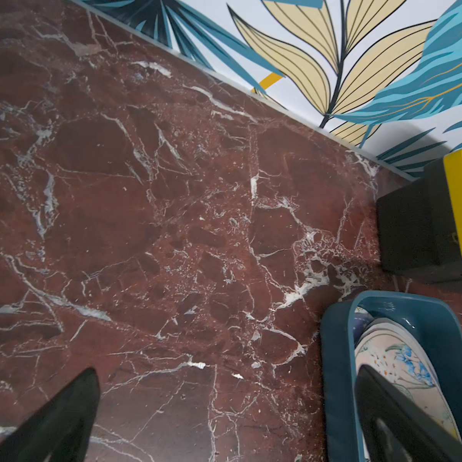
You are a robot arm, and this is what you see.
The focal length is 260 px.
<question>What is the distance between the camera and the storage box @ column 338, row 380? Report lengths in centimetres. Tell me briefly.</question>
<answer>Estimated at 32 centimeters.</answer>
<question>How far does the hand have to reach forward to get level with the coaster @ column 390, row 356? Report lengths in centimetres. Tell me briefly.</question>
<answer>20 centimeters in the pointing direction.</answer>
<question>How much do the fingers need to go left or right to get in line with the coaster @ column 390, row 356? Report lengths in centimetres. Tell me briefly.</question>
<answer>My estimate is 24 centimeters right.</answer>
<question>Does the storage box @ column 338, row 380 lie on the left-hand or right-hand side of the gripper? Tell me briefly.</question>
<answer>I'd say right.</answer>
